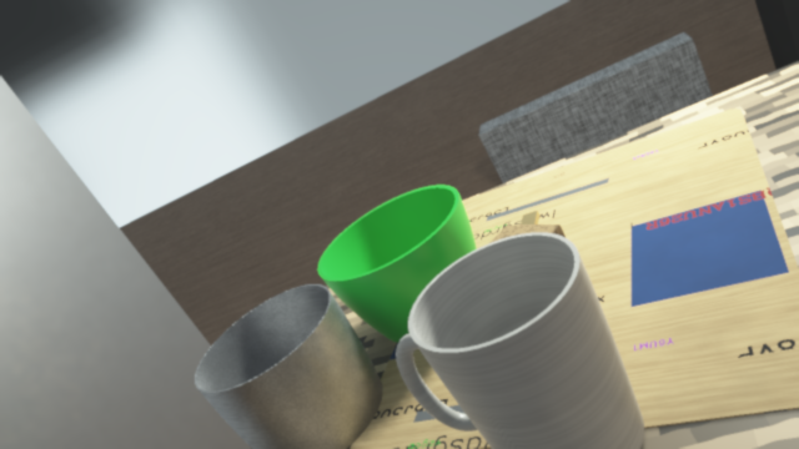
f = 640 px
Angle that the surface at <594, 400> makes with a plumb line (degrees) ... 4
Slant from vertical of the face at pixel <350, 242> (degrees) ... 5
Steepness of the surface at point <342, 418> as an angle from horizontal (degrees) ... 84
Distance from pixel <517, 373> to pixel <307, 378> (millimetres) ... 189
